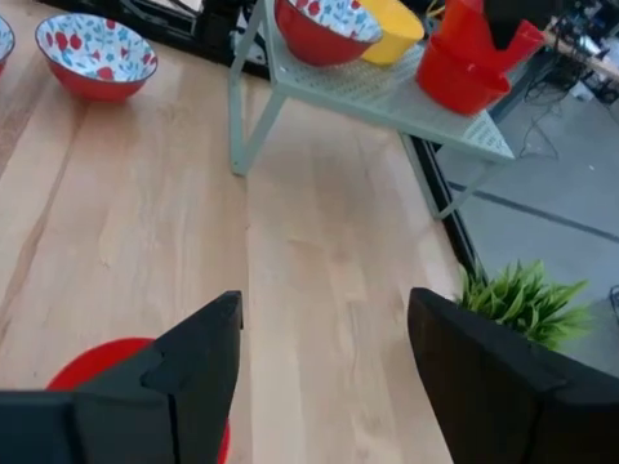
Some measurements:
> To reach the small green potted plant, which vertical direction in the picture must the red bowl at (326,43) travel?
down
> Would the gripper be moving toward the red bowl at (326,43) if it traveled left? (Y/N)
N
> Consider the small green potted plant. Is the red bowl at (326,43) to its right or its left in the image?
left
